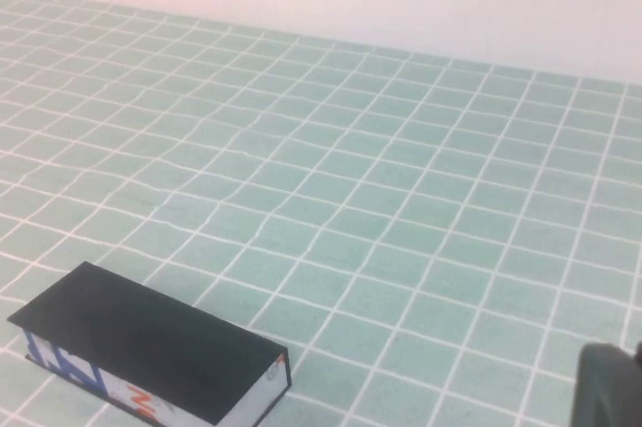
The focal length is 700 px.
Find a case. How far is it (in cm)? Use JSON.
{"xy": [150, 358], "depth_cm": 41.6}
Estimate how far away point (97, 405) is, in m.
0.44
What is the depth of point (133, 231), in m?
0.58
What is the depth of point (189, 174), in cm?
63.6
